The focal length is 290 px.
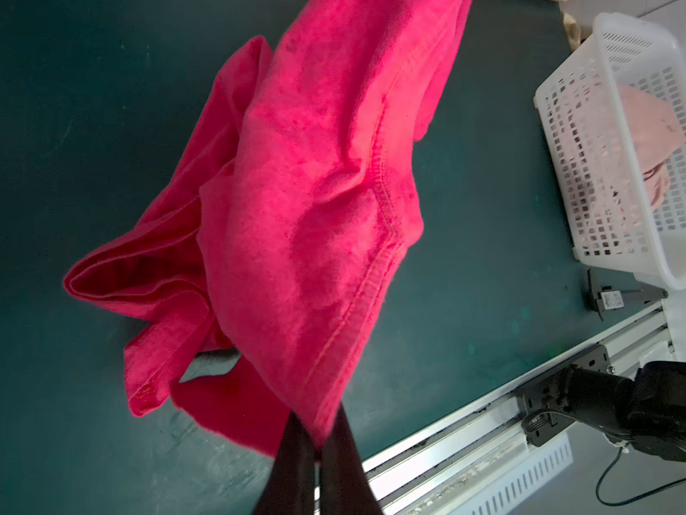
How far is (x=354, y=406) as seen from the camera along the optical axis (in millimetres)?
301

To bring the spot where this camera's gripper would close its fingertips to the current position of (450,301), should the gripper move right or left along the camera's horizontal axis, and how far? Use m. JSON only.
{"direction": "right", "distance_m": 0.139}

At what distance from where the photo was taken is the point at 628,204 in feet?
1.320

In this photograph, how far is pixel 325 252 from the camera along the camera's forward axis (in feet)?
0.298

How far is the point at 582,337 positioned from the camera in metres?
0.468

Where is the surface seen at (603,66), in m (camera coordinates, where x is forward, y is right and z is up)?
(0.397, 0.335, 0.232)

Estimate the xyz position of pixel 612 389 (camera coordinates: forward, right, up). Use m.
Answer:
(0.380, 0.324, -0.150)

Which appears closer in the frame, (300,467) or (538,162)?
(300,467)

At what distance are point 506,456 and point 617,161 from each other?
382 millimetres

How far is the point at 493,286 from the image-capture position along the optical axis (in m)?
0.403

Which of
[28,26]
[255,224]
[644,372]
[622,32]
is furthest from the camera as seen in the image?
[622,32]

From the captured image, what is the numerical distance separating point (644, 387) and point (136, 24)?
2.114ft

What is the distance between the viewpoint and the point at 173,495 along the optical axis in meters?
0.224

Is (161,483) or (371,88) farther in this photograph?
(161,483)

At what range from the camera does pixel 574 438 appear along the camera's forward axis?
0.430 m

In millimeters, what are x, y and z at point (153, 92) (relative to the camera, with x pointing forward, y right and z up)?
(247, -175, 142)

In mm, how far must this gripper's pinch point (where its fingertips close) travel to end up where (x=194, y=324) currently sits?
152

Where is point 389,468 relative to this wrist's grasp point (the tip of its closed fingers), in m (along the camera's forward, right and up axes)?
(0.215, 0.055, -0.158)

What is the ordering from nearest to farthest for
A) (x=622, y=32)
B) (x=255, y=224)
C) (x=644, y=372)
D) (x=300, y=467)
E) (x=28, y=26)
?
(x=300, y=467) < (x=255, y=224) < (x=28, y=26) < (x=644, y=372) < (x=622, y=32)

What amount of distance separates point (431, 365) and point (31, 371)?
1.199ft

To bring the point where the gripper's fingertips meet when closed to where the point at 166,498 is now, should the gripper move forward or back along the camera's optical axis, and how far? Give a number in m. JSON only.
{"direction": "forward", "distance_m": 0.127}

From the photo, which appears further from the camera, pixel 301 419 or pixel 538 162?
pixel 538 162

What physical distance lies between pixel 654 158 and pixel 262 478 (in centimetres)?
68.8

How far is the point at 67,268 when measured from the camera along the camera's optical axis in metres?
0.208

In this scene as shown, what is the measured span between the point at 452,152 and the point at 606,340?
377mm

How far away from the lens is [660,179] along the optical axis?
492 millimetres

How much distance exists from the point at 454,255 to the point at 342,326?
1.082 feet
